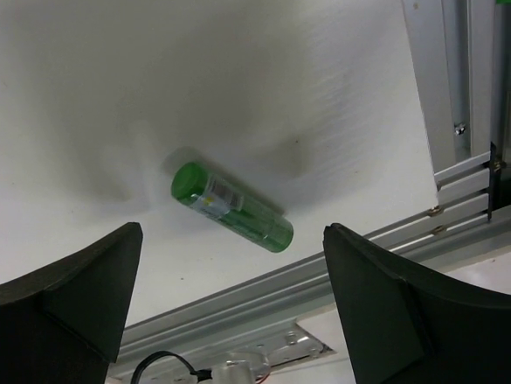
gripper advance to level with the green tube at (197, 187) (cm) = 0.6
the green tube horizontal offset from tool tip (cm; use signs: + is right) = -1.3
